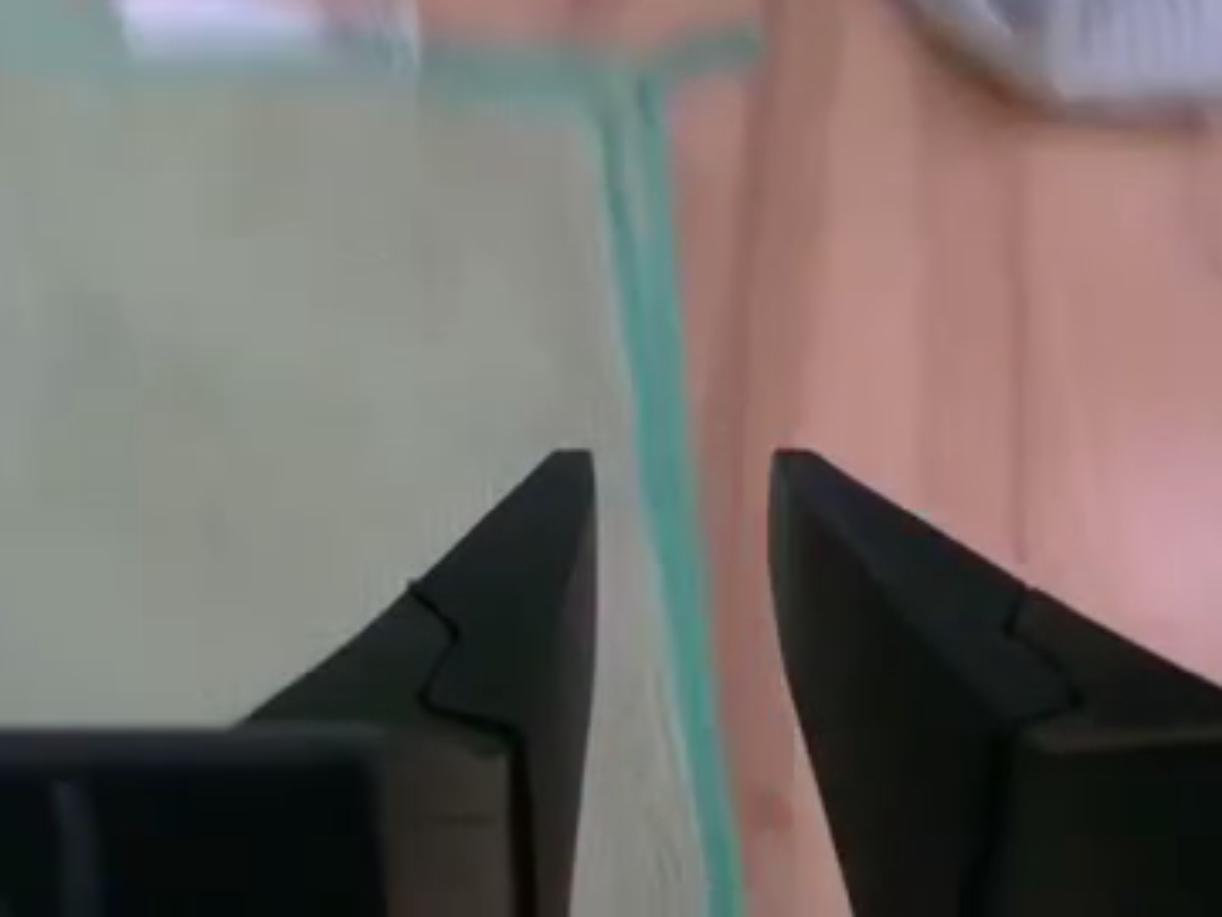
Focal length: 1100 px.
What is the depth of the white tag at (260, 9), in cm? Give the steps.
Actual size ≈ 6.2 cm
Edge pixels: (116, 7), (415, 12)
Size in pixels = √((415 - 116)² + (12 - 7)²) = 299 px
Depth = focal length × actual size / size in pixels = 1100 × 6.2 / 299 = 22.8 cm
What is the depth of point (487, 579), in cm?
7.7
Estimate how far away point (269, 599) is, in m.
0.173
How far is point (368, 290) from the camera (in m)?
0.207
